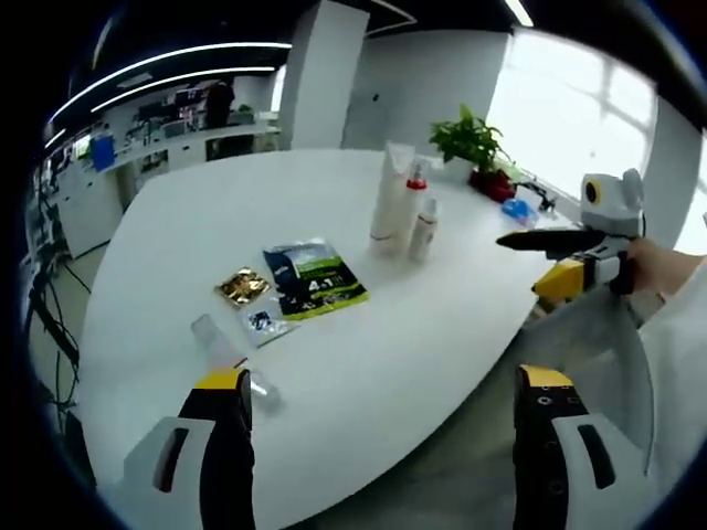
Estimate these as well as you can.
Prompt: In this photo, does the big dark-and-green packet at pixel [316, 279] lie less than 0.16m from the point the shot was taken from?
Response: no

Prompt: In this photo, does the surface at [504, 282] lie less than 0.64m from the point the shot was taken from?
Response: yes

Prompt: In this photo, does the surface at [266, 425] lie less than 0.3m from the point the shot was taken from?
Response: yes

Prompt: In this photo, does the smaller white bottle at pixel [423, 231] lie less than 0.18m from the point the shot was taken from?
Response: no

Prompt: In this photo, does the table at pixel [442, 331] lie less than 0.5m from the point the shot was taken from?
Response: yes

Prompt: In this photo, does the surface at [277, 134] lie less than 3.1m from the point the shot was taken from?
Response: yes

